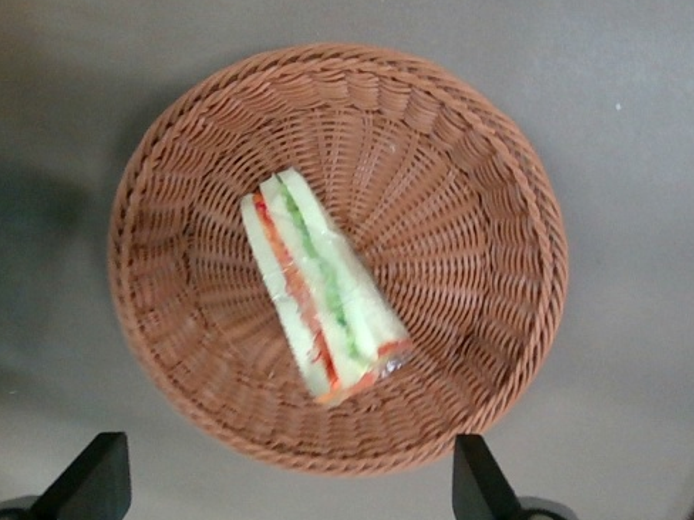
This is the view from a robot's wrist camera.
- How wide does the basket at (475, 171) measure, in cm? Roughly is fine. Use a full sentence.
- From the image, the width of the basket at (475, 171) is estimated at 29cm.
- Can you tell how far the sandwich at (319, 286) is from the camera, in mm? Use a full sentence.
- The sandwich at (319, 286) appears at a camera distance of 314mm.
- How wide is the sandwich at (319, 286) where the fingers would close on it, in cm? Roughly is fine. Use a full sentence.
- The width of the sandwich at (319, 286) is 6cm.
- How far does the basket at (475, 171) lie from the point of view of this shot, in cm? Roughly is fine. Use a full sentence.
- The distance from the camera to the basket at (475, 171) is 35cm.
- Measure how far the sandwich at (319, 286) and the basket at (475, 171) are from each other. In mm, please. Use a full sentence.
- The Euclidean distance from the sandwich at (319, 286) to the basket at (475, 171) measures 129mm.
